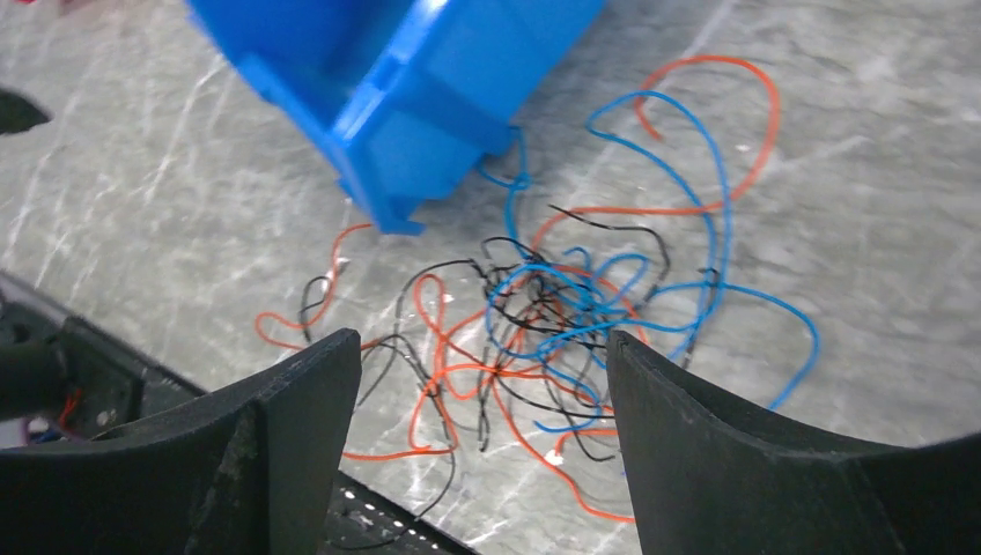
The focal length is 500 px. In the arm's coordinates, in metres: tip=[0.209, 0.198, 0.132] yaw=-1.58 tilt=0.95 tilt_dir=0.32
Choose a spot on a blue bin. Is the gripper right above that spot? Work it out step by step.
Blue bin: pixel (399, 78)
Where the gripper would land: (586, 312)
Gap right in the image ≈ -0.036 m
Gap up in the image ≈ 0.087 m
Image right, in the arm's axes = (cos(yaw), sin(yaw)) = (cos(-1.58), sin(-1.58)) = (-0.009, -1.000)
Image up, in the arm's axes = (-sin(yaw), cos(yaw)) = (1.000, -0.009)
Move = gap right × image right + gap up × image up = -0.036 × (-0.009, -1.000) + 0.087 × (1.000, -0.009) = (0.087, 0.035) m
New position = tip + move = (0.209, 0.198) + (0.087, 0.035) = (0.296, 0.233) m
Length of the move = √(0.087² + 0.035²) = 0.094 m
Lined up (within 0.02 m)? 0.094 ≥ 0.02, so no
